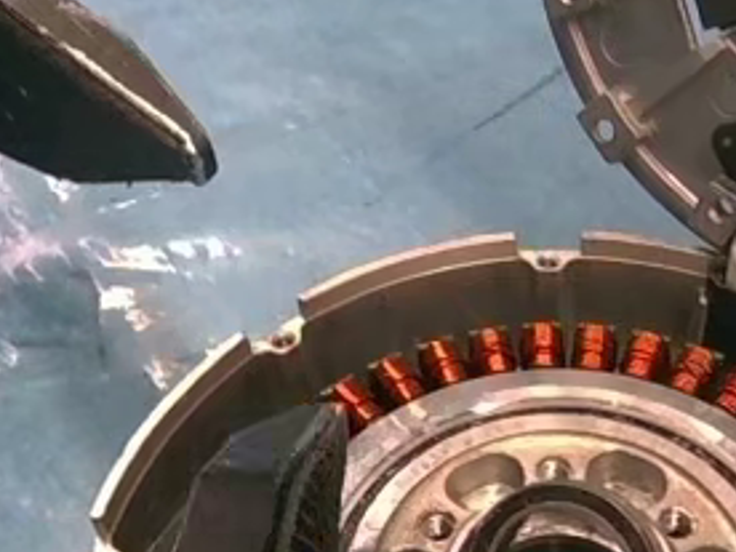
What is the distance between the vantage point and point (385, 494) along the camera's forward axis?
4.49 inches

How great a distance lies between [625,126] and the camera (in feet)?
0.415

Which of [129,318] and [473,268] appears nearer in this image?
[473,268]

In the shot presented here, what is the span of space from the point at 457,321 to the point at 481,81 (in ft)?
0.320

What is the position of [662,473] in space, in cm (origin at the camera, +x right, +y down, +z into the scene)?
(3.2, 2.1, 11.1)

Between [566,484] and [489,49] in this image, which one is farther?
[489,49]

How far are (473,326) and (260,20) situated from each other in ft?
0.443

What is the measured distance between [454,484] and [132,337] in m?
0.080

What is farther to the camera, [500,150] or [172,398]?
[500,150]

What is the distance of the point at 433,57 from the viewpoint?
0.227 meters

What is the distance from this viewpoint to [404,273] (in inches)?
5.14

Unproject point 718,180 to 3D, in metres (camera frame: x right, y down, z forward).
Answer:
(0.042, -0.011, 0.123)

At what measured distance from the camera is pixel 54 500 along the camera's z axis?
0.155 metres

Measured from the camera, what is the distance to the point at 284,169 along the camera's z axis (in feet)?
0.669

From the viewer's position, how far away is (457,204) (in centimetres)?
19.2

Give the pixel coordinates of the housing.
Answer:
(204, 444)

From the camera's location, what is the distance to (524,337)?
13.2 centimetres

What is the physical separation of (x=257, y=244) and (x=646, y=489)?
96 millimetres
